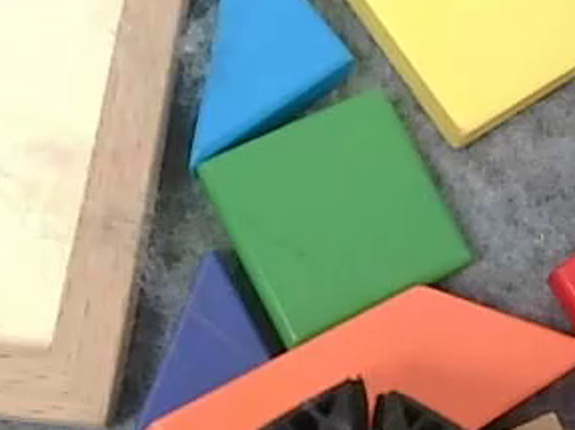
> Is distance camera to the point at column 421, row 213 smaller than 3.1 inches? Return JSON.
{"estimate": false}
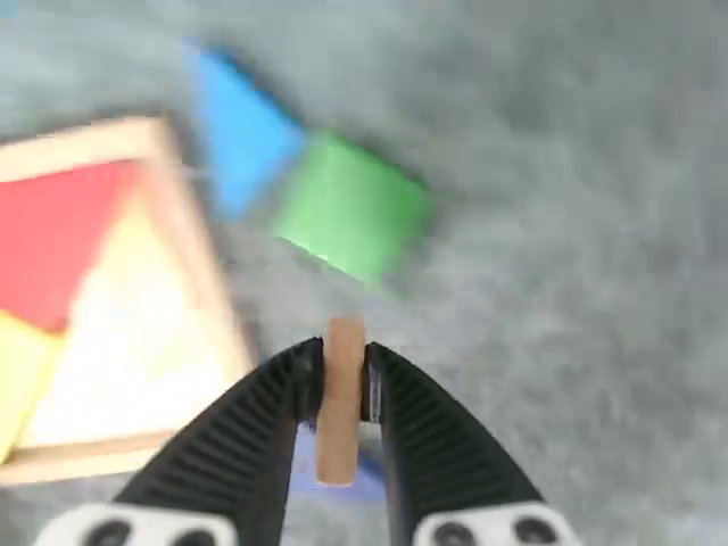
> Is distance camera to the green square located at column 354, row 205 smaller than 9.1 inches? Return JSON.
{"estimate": true}
